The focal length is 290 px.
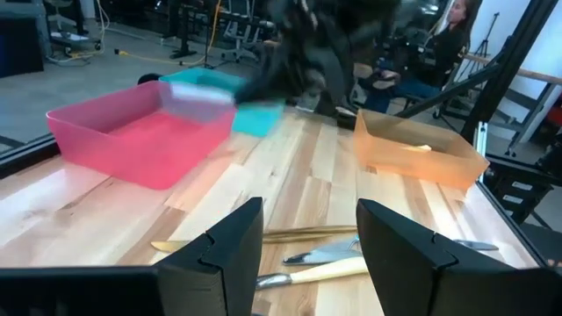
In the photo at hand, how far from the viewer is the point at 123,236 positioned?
303 millimetres

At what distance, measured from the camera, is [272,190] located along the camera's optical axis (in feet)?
1.432

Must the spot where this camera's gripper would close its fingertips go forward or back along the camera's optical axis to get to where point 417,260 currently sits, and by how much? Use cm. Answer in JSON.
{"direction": "back", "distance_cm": 4.3}

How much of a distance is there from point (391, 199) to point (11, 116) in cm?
261.6

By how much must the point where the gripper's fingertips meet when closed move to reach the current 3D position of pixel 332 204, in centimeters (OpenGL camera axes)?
(6.4, -4.8, -32.9)

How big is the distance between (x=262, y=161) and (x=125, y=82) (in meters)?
3.017

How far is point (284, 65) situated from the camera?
11.29 inches

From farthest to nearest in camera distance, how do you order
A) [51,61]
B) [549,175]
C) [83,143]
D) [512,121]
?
[512,121] > [51,61] > [549,175] > [83,143]

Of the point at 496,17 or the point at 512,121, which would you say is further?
the point at 496,17

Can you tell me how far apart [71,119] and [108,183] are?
0.118 metres

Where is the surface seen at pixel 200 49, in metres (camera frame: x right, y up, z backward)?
(-1.284, 1.712, -4.361)

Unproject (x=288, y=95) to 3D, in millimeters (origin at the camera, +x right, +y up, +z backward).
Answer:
(5, 69, -300)

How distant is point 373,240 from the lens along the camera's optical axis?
8.9 centimetres

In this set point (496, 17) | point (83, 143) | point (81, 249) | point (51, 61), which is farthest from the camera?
point (496, 17)

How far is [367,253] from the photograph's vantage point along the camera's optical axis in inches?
3.71

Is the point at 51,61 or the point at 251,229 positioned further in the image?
the point at 51,61

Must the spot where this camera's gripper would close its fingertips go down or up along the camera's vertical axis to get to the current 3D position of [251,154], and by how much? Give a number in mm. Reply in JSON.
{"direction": "up", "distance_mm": 30}

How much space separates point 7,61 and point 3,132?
3.881 feet

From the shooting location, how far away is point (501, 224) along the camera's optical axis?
486 mm

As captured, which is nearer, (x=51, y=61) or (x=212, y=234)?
(x=212, y=234)

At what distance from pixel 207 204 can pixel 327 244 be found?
164mm

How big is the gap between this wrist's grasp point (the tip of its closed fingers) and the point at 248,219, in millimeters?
32

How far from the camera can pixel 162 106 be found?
0.601m

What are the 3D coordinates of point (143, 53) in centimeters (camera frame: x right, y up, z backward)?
(-199.5, 152.9, -400.8)

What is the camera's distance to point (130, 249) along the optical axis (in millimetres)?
290

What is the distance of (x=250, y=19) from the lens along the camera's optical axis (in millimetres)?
3843

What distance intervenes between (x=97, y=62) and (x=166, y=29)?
161.8cm
